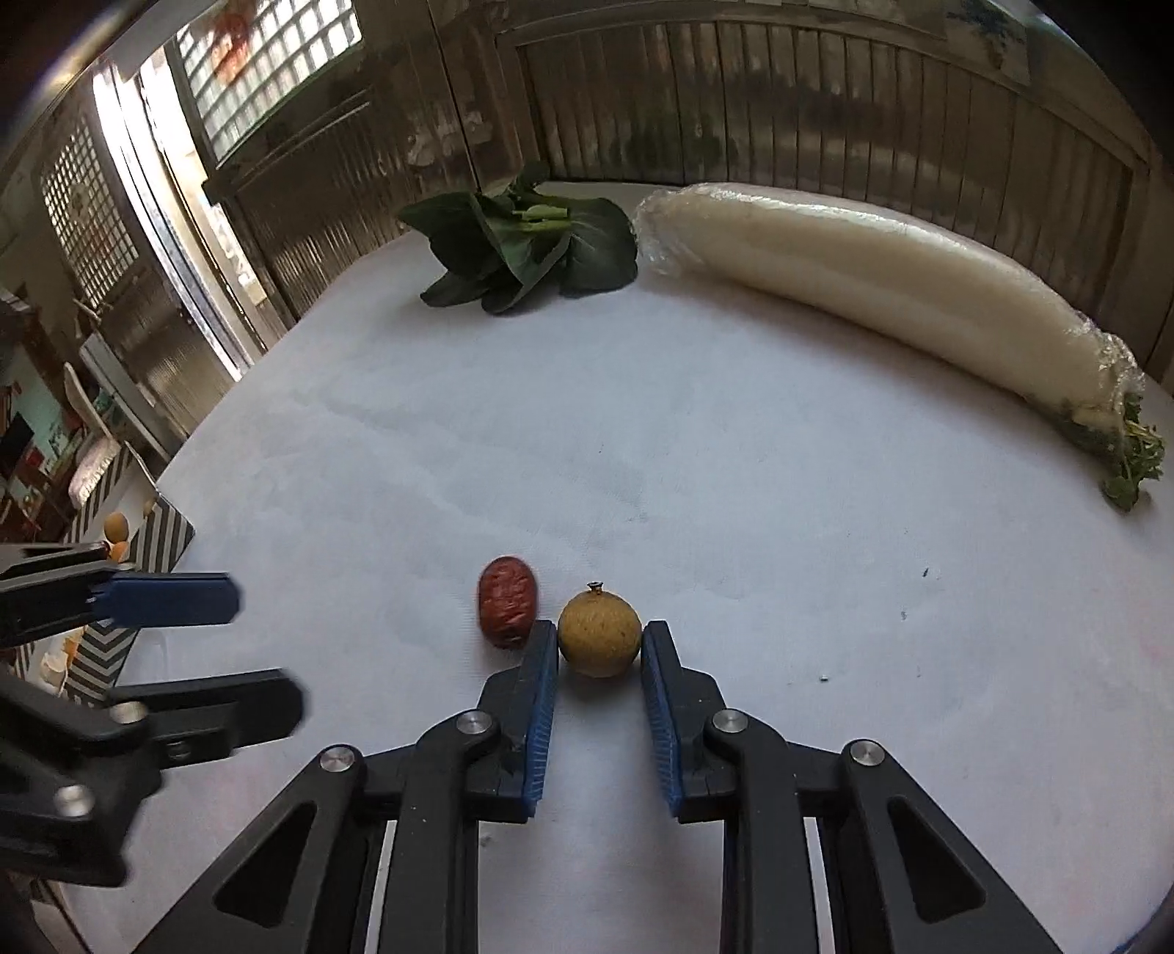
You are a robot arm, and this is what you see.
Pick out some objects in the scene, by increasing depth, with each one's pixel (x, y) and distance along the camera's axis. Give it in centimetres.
dried red date: [507, 594]; 12.9 cm
green leafy vegetable: [497, 249]; 23.3 cm

